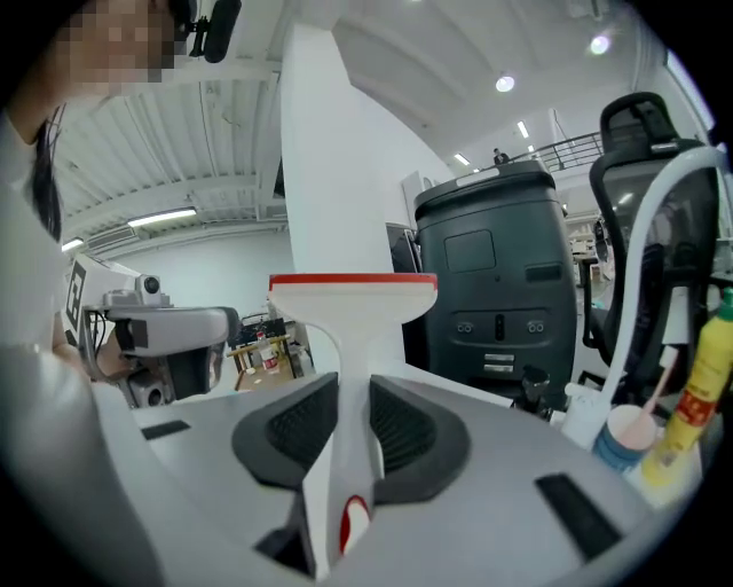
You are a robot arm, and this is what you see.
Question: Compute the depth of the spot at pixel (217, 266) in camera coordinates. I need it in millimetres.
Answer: Around 2911 millimetres

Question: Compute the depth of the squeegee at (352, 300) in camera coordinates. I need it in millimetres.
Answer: Around 110 millimetres

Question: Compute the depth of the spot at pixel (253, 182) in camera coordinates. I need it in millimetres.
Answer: Around 1948 millimetres

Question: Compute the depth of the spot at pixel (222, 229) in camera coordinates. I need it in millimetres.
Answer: Around 2791 millimetres

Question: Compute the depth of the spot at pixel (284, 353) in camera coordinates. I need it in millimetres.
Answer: Around 1066 millimetres

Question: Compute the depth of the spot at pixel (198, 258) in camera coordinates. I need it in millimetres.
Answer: Around 2722 millimetres

